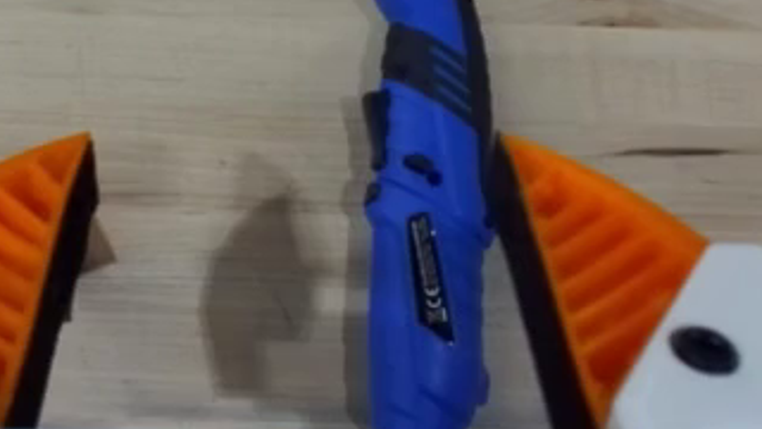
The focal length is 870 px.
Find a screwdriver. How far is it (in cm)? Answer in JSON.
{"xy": [427, 110], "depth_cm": 36.3}
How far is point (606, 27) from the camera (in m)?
0.40
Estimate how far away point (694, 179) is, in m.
0.39
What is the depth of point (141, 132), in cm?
40.3
